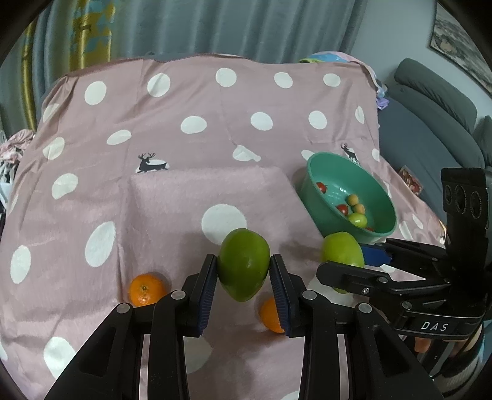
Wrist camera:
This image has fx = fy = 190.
grip width for the green fruit seen at (243, 264) (inches) ... 1.2
the green fruit seen at (243, 264) or the teal bowl nearer camera ... green fruit
Euclidean the teal bowl seen at (342, 177)–the orange seen at (146, 289) (inches) ... 16.8
